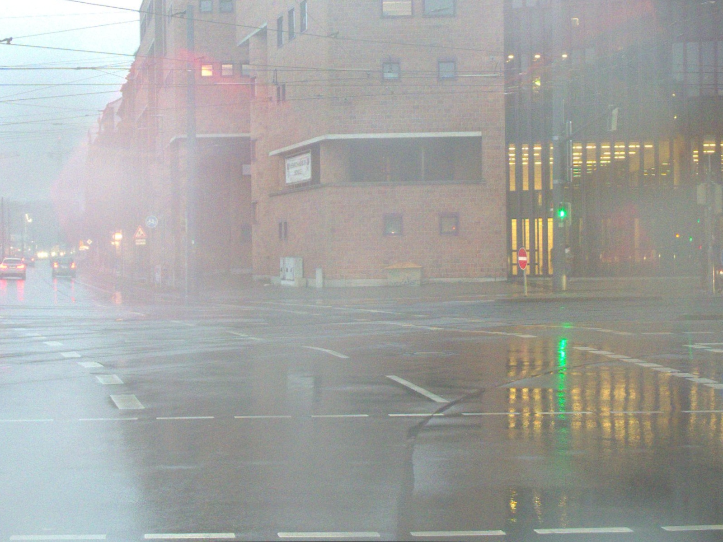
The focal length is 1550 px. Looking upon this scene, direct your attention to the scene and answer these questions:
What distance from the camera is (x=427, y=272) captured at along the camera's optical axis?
6527cm

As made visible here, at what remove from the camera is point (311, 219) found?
238ft

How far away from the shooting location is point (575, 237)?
58581 millimetres

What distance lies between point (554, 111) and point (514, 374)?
37.1ft

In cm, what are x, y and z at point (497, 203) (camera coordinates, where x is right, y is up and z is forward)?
(584, 286, 6646)

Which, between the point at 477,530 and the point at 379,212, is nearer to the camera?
the point at 477,530

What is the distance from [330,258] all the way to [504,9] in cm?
1316

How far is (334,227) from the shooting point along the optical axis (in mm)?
67651

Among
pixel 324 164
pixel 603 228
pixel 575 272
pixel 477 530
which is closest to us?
pixel 477 530

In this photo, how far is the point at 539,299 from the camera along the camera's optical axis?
137ft

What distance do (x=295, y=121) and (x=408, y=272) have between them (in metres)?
13.2

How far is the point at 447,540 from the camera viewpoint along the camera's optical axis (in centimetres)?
806

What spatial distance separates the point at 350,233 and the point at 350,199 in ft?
4.78

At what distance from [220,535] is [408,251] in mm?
58641

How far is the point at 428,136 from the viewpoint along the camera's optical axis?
218 ft

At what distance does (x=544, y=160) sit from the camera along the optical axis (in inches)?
2620

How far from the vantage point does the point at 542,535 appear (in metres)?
8.28

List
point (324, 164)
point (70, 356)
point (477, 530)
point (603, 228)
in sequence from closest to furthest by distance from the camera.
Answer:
point (477, 530)
point (70, 356)
point (603, 228)
point (324, 164)

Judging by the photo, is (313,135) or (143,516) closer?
(143,516)

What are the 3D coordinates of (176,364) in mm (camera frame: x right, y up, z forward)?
(-9486, -4764, 78957)

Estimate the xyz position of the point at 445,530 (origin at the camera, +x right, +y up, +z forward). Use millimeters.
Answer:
(456, -1398, 8410)

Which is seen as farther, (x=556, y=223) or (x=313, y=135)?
(x=313, y=135)

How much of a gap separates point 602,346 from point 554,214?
4369cm
